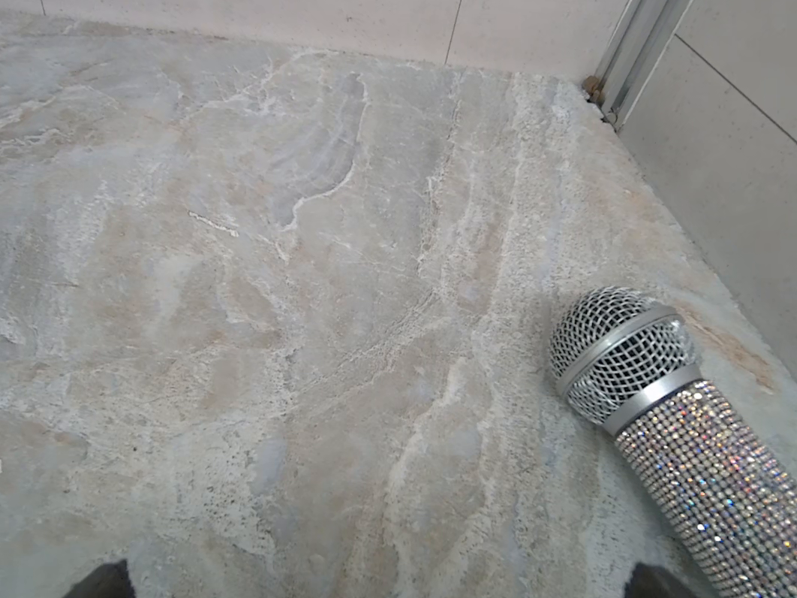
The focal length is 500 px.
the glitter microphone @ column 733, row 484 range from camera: 16 cm.
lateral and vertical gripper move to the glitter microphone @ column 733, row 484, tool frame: 11 cm to the right; 3 cm down.
